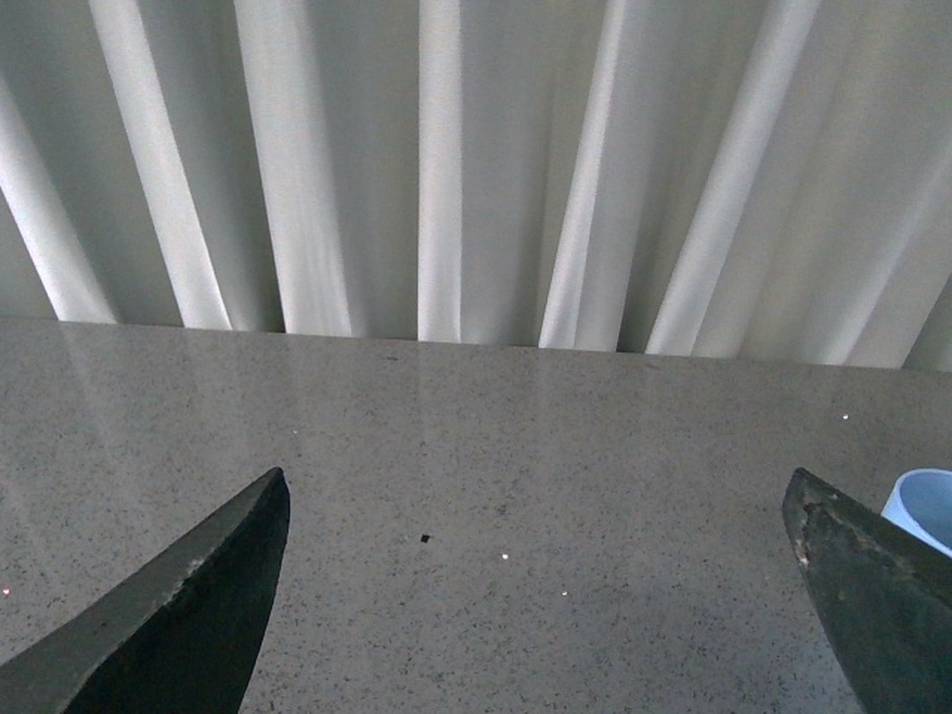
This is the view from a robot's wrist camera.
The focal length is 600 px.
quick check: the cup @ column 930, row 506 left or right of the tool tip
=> Right.
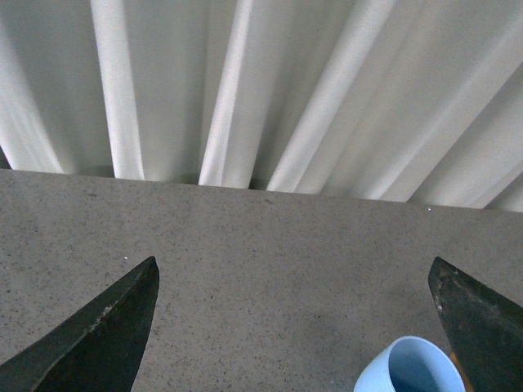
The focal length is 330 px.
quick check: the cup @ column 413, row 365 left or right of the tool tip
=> Right.
